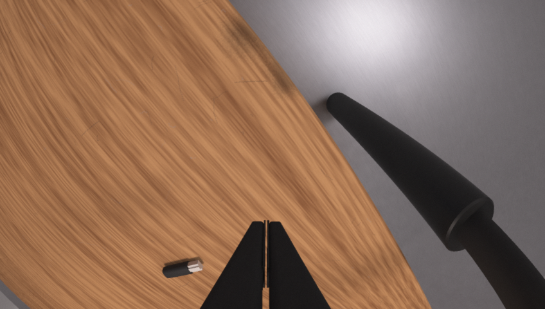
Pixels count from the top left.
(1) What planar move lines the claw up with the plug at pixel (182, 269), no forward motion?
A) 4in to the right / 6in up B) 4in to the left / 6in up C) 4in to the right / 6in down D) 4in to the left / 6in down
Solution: D)
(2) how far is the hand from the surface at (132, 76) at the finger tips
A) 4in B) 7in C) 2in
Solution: B)
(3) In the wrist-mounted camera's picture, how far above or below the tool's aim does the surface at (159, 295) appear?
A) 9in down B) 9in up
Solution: A)
